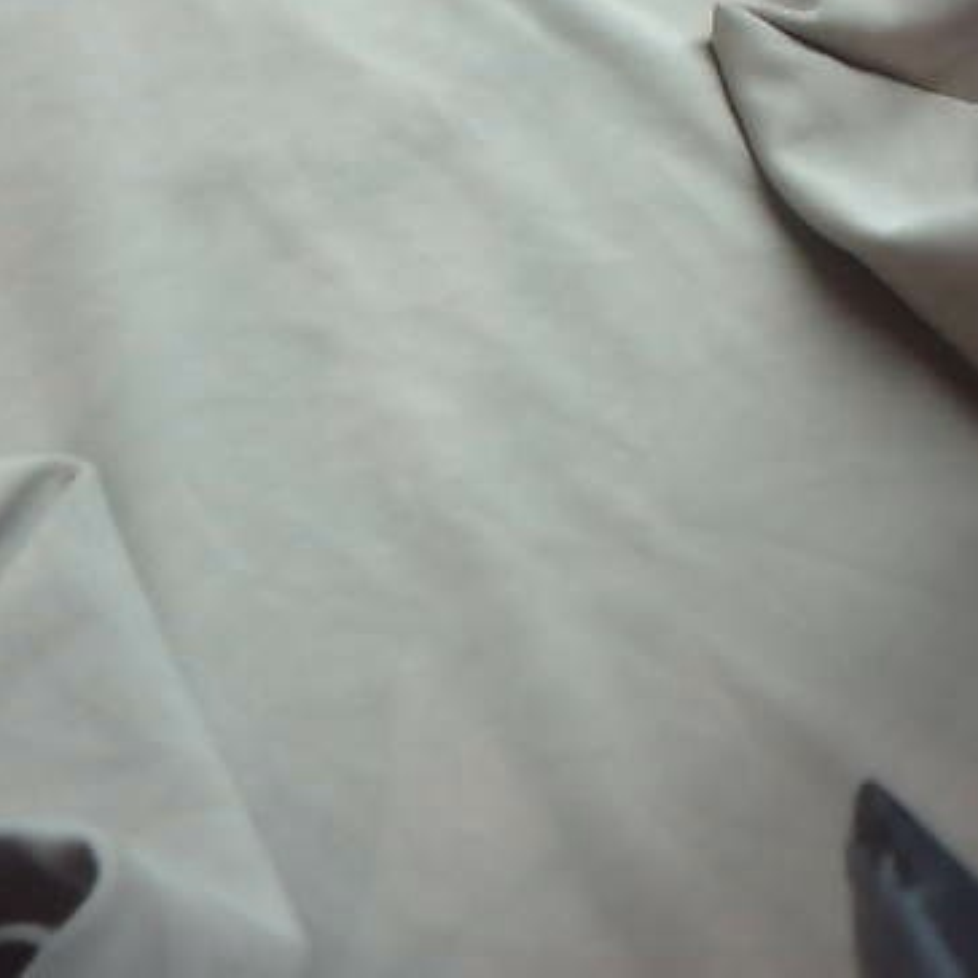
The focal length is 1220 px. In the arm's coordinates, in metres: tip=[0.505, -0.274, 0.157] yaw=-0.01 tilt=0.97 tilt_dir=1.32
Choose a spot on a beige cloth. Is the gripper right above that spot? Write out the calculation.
Beige cloth: at (251, 407)
Spot straight below the gripper: (199, 848)
Offset right in the image: about 0.000 m
Offset up in the image: about 0.066 m
Image right, in the arm's axes = (cos(yaw), sin(yaw)) = (cos(-0.01), sin(-0.01)) = (1.000, -0.010)
Image up, in the arm's axes = (-sin(yaw), cos(yaw)) = (0.010, 1.000)
Move = offset right * image right + offset up * image up = 0.000 * (1.000, -0.010) + 0.066 * (0.010, 1.000) = (0.001, 0.066) m
New position = tip + move = (0.505, -0.274) + (0.001, 0.066) = (0.506, -0.208) m
Distance to move = sqrt(0.001^2 + 0.066^2) = 0.066 m
Lined up (within 0.02 m)? 0.066 >= 0.02, so no
